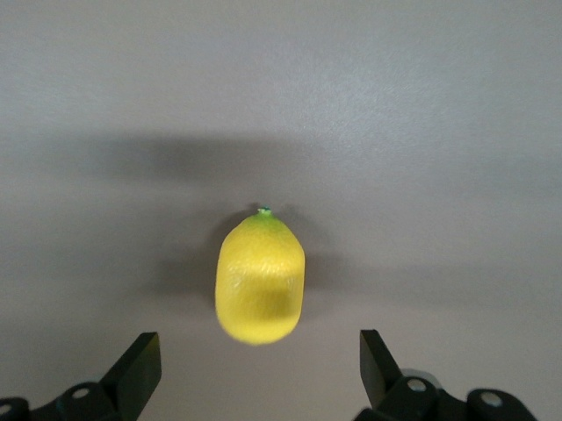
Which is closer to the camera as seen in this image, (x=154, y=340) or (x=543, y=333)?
(x=154, y=340)

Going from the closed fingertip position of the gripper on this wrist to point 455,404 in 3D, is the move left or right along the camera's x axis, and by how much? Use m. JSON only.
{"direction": "right", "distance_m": 0.063}

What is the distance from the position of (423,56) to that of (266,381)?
27.6 cm

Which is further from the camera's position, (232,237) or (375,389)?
(232,237)

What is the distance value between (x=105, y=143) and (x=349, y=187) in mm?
177

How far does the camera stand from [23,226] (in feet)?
0.836

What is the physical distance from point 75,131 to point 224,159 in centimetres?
10.6

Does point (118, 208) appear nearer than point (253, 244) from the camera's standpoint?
No

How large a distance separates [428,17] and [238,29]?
12.3cm

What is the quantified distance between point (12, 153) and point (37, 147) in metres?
0.019

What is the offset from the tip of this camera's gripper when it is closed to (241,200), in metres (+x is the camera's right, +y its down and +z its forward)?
(-0.019, -0.068, 0.085)

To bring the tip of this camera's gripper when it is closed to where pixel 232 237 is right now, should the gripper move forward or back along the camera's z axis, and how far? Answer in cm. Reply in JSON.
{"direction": "forward", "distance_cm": 5.7}

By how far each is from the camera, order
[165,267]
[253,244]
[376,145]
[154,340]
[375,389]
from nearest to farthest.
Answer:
[375,389]
[154,340]
[253,244]
[376,145]
[165,267]

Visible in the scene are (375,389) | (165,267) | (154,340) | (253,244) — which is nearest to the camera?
(375,389)

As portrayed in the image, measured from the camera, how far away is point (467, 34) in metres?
0.220

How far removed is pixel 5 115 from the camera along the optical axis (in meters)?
0.235

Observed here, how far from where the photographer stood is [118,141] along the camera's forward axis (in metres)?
0.239

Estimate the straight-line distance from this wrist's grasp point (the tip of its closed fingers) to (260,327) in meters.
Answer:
0.051

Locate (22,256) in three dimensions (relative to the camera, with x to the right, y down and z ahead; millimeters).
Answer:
(-202, 35, 261)

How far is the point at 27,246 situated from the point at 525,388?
0.421 meters

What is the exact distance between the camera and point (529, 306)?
0.267 meters

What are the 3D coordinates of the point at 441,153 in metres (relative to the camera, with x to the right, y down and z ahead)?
(0.112, -0.041, 0.239)

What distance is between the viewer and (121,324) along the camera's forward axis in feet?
0.900

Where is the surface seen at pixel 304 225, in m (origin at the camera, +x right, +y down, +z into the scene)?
(0.016, 0.010, 0.253)

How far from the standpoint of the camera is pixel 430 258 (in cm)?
25.8

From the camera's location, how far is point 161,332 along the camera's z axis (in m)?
0.276

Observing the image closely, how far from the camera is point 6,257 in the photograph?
0.857 ft
